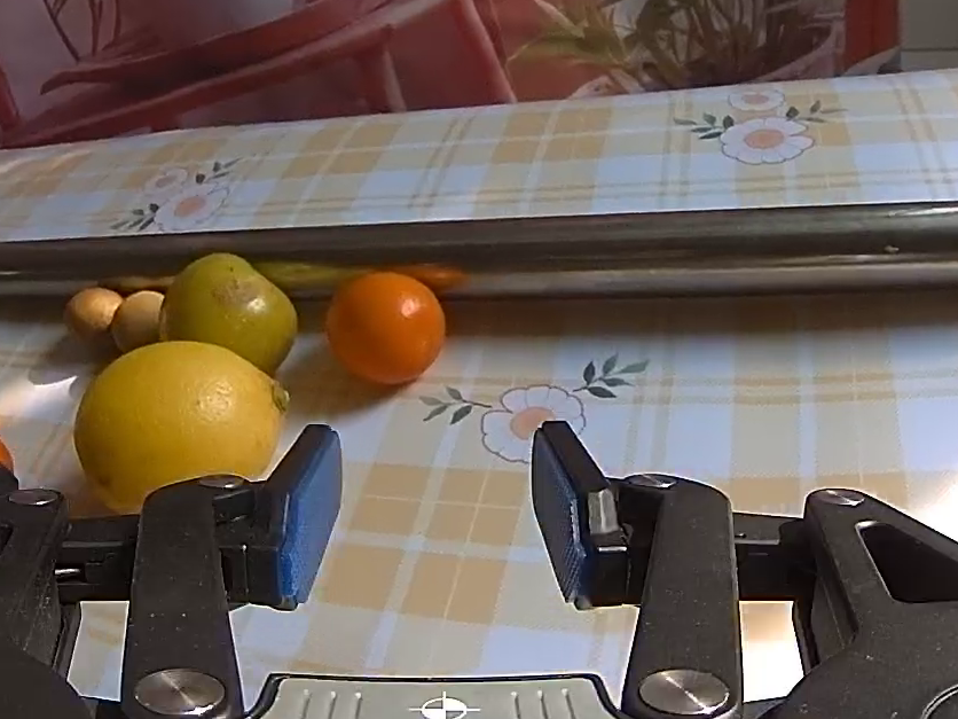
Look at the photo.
**Question:** Approaching the small orange at (387, 327) to sweep it over to the green-yellow fruit at (177, 409): come at it from the left or right, in camera terms?
**Answer:** right

**Question:** Someone named the side of the small orange at (387, 327) that the green-yellow fruit at (177, 409) is on and got it right. Which side did they name, right or left?
**Answer:** left

